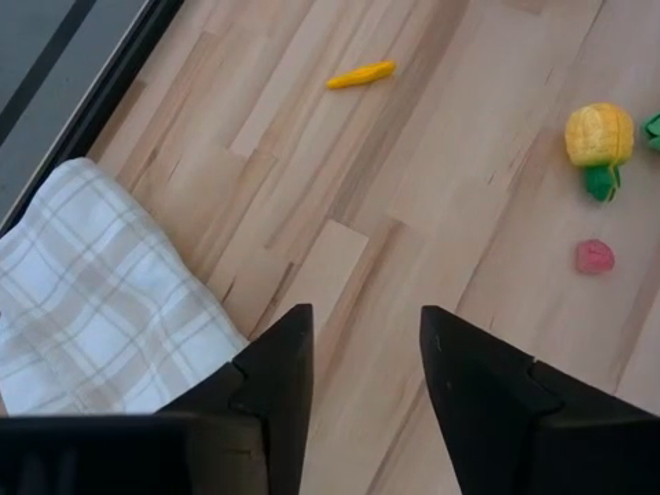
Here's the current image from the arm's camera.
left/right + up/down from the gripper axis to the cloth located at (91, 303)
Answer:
8.2 inches to the left, 4.3 inches down
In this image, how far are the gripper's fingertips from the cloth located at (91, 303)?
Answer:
13.0 inches
